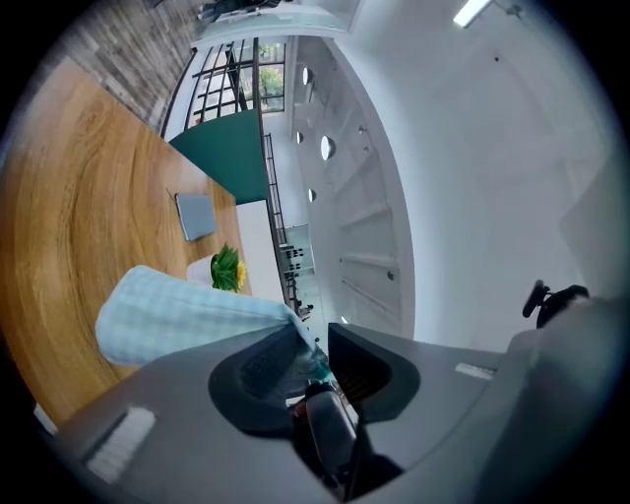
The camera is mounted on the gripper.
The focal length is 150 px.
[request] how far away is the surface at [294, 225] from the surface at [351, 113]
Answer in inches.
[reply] Roughly 169.2 in in a straight line.
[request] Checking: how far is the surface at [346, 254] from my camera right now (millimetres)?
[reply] The surface at [346, 254] sits about 4914 mm away.
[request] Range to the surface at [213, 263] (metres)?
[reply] 0.367 m.
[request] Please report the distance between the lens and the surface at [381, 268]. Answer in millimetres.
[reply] It's about 3091 mm away.
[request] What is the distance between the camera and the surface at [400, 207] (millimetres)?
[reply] Depth: 1287 mm.
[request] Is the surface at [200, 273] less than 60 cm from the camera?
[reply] yep
